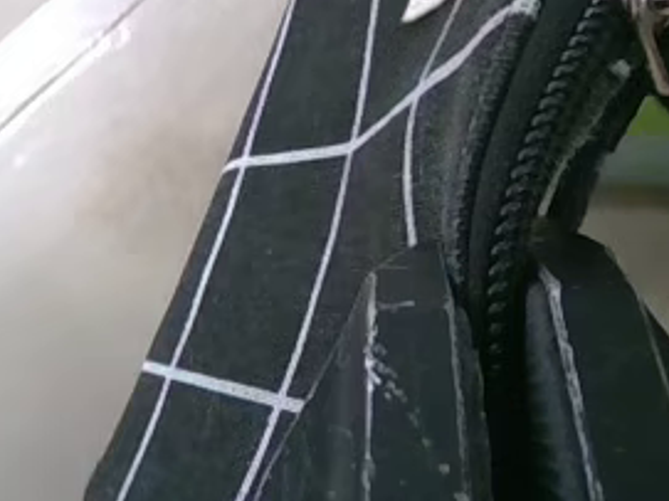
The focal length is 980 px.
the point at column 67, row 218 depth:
210 mm.
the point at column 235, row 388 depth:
144 mm.
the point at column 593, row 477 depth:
60 mm.
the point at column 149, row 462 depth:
159 mm.
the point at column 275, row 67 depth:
190 mm.
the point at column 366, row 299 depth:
75 mm.
